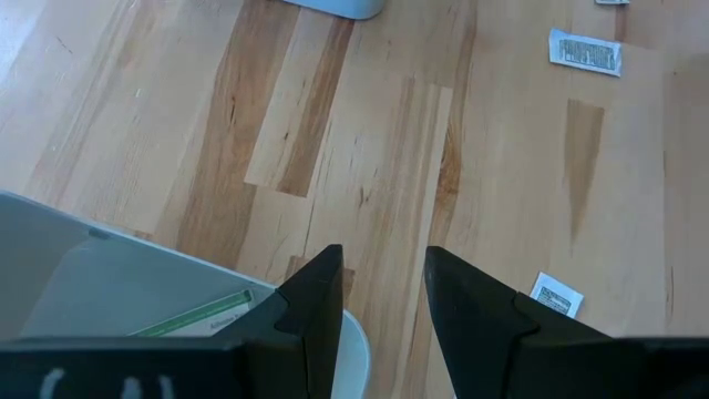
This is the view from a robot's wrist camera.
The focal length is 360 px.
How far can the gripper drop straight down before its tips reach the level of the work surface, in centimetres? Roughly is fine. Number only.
13
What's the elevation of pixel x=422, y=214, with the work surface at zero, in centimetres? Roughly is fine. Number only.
0
